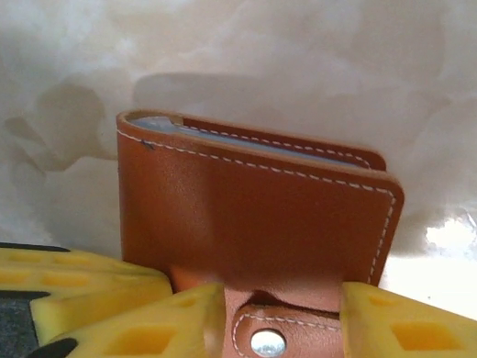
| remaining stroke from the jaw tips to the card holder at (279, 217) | 0.6cm |
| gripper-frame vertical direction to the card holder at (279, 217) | up |
